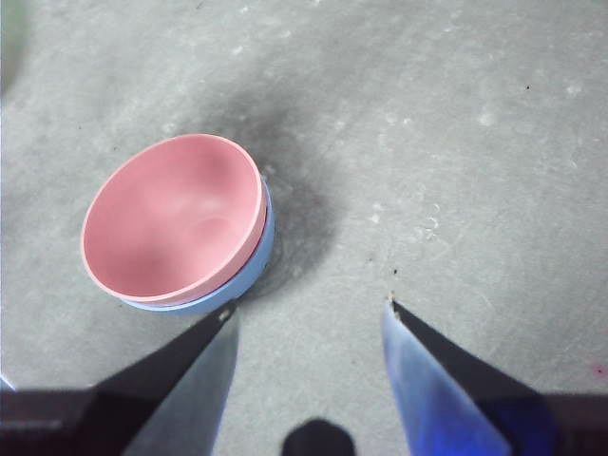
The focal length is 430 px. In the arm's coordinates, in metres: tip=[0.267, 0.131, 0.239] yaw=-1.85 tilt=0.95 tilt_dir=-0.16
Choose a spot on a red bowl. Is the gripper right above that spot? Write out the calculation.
Red bowl: at (171, 218)
Going straight down, the gripper lands at: (358, 436)
Error right in the picture ~ -0.166 m
Error up in the picture ~ 0.184 m
Picture right, in the arm's axes = (cos(yaw), sin(yaw)) = (cos(-1.85), sin(-1.85)) = (-0.276, -0.961)
Picture up, in the arm's axes = (-sin(yaw), cos(yaw)) = (0.961, -0.276)
Move = error right * picture right + error up * picture up = -0.166 * (-0.276, -0.961) + 0.184 * (0.961, -0.276) = (0.223, 0.109) m
Target = tip + move = (0.267, 0.131) + (0.223, 0.109) = (0.490, 0.240) m
Length of the move = sqrt(0.223**2 + 0.109**2) = 0.248 m
Lined up (within 0.02 m)? 0.248 >= 0.02, so no
